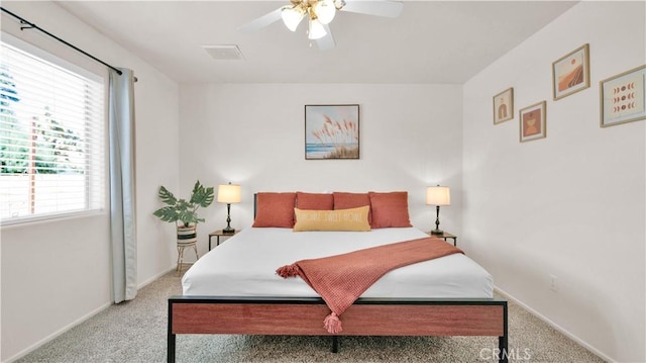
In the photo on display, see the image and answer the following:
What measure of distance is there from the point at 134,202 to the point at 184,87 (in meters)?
1.88

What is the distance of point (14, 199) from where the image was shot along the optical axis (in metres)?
1.80

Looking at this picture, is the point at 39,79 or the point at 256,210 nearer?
the point at 39,79

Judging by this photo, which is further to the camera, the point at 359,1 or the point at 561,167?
the point at 561,167

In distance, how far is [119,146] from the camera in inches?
102

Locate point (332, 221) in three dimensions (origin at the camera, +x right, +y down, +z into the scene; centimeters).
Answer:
(10, 43, 288)

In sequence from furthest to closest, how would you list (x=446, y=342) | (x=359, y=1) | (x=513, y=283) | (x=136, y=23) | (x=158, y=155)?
(x=158, y=155) > (x=513, y=283) > (x=136, y=23) > (x=446, y=342) > (x=359, y=1)

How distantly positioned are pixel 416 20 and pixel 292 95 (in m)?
1.95

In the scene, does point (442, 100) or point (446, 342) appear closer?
point (446, 342)

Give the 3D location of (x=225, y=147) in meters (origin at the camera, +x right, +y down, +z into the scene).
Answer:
(-1.36, -0.48, 3.80)

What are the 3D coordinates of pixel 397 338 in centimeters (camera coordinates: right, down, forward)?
(55, 115, 200)

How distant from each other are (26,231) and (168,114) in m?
2.09

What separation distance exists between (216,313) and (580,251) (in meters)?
2.57

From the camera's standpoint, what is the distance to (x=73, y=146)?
2.23 meters

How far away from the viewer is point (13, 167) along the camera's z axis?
180 cm

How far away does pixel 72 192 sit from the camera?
221 centimetres

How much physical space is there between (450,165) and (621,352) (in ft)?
7.91

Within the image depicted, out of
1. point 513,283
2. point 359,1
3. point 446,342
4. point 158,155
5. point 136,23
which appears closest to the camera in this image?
point 359,1

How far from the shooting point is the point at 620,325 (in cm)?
174

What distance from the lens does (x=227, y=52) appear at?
2787 mm

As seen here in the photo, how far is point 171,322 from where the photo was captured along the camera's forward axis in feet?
5.26

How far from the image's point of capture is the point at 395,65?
3.11m

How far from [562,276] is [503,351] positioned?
3.49 feet
